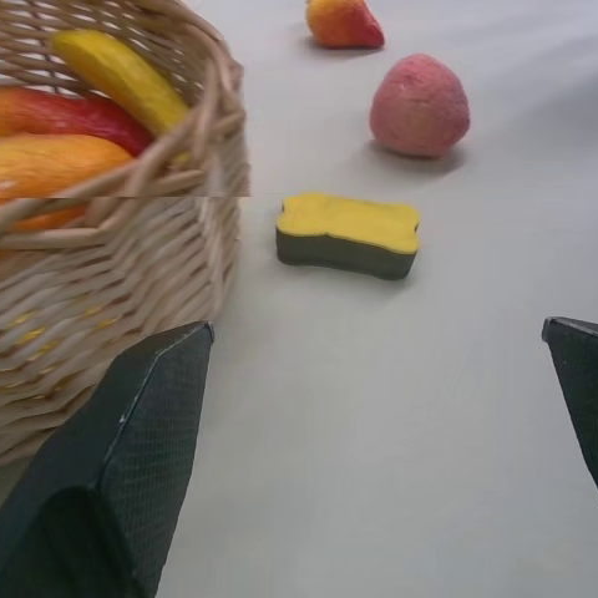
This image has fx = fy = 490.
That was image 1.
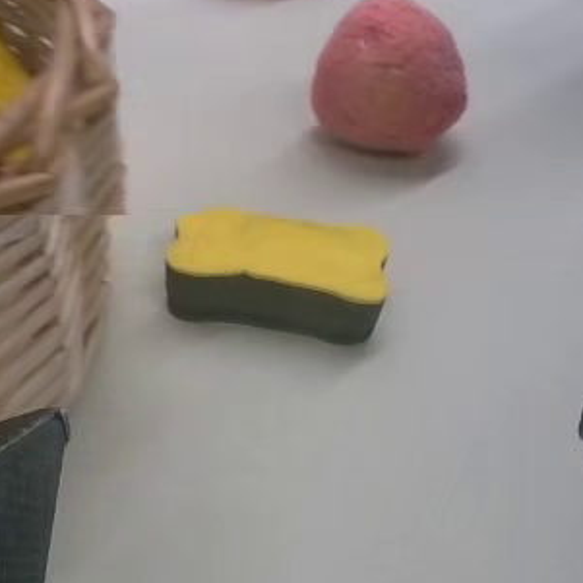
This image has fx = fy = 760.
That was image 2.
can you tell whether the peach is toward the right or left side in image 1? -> Right
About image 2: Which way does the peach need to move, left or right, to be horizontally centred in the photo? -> Left
